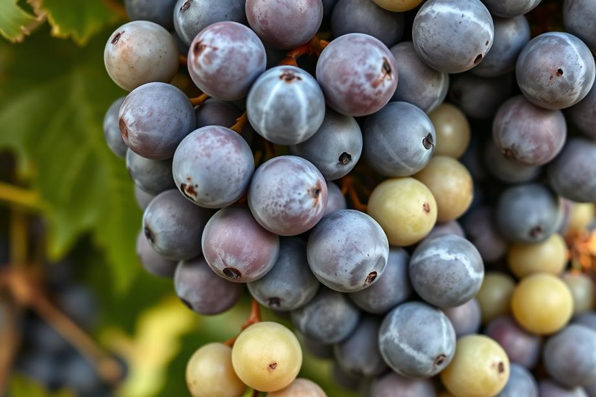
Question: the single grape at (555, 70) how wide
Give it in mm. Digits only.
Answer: 15

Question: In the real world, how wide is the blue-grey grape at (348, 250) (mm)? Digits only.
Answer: 15

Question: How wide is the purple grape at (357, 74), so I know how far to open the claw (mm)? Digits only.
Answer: 15

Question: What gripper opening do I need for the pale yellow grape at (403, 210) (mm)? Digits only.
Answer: 14

